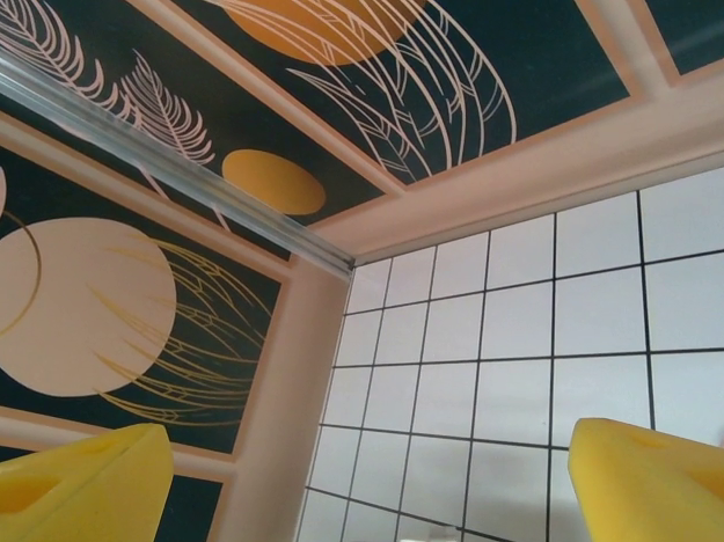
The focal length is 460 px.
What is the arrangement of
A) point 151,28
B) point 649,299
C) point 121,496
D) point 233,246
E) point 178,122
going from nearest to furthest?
point 121,496
point 649,299
point 151,28
point 178,122
point 233,246

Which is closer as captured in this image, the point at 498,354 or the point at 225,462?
the point at 498,354

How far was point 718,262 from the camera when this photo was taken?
1.467 ft

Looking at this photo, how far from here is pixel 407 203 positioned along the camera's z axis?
2.386 feet

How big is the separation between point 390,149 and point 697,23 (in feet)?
1.115

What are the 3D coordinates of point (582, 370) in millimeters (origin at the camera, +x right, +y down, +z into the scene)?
(241, 109, 500)

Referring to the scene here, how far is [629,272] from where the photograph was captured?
1.660ft

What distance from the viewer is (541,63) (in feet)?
1.492

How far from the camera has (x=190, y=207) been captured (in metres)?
0.761

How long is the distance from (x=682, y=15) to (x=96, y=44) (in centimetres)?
61.9

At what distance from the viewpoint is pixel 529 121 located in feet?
1.722

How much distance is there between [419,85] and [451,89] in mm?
35

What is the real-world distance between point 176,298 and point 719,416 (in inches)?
27.34

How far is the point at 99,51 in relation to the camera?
1.839 feet

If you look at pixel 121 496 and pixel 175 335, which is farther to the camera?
pixel 175 335

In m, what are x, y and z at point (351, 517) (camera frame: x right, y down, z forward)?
(-0.015, 0.351, 0.646)

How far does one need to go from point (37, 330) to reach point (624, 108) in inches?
29.69

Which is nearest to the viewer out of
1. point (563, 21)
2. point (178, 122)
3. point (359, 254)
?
point (563, 21)

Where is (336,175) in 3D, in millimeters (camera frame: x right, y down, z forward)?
(-39, -146, 701)

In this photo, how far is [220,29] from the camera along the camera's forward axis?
0.495 m

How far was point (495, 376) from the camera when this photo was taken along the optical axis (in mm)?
574

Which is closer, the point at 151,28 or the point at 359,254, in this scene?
the point at 151,28

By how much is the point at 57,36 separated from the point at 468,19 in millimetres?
489
